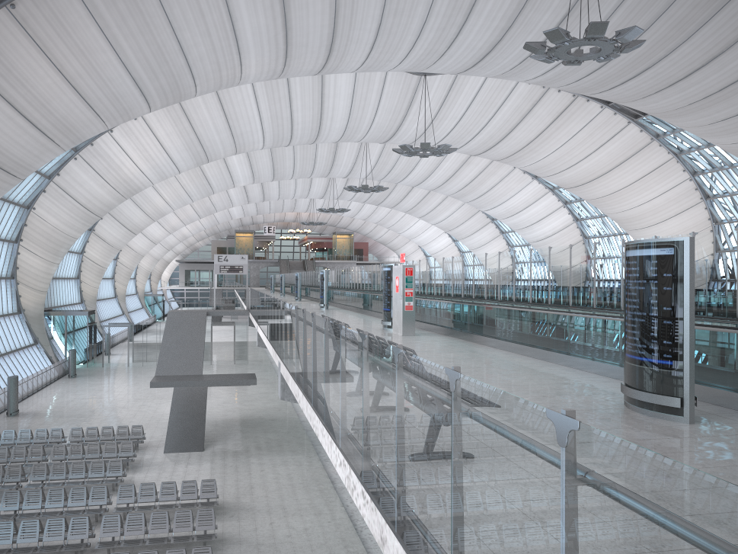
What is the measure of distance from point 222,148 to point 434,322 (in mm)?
31301

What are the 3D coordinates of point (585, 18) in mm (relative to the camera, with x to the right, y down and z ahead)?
(9164, -10937, 28590)

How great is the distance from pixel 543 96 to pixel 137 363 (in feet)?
112

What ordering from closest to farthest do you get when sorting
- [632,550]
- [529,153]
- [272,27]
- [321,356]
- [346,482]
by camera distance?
[632,550] < [346,482] < [321,356] < [272,27] < [529,153]

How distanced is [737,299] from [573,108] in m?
38.4

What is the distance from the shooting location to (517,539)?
2.21 m

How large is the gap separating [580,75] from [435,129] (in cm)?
1594

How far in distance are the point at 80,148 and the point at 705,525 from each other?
43.0 m

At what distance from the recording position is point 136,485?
21.0 m

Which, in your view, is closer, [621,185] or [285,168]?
[621,185]

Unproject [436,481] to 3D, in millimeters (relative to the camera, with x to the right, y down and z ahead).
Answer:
(308, 931, 3070)

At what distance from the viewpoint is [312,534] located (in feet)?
55.8

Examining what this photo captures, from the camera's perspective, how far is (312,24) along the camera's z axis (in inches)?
1063

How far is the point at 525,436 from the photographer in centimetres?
216

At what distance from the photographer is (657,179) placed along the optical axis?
49273mm

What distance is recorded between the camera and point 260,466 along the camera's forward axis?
2315 centimetres

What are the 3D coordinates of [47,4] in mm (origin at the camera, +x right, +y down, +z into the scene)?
(-10516, -8922, 22114)

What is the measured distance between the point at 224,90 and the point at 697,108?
26.3 m

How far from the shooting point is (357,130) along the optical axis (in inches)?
1889

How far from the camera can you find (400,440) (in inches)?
146

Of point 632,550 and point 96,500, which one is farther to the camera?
point 96,500

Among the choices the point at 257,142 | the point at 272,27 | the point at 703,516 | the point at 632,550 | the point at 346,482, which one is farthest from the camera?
the point at 257,142
